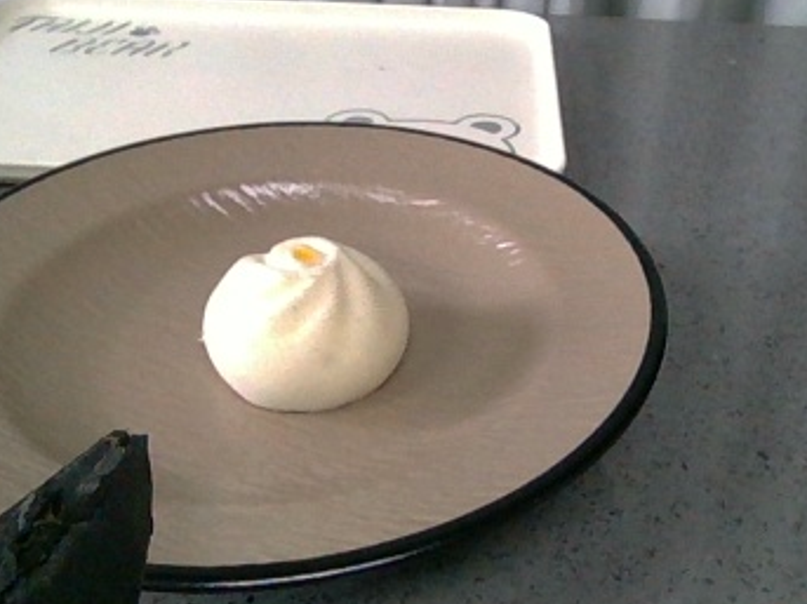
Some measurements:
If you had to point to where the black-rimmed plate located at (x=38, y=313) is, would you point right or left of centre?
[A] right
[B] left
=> B
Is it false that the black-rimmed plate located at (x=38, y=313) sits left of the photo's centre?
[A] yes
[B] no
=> B
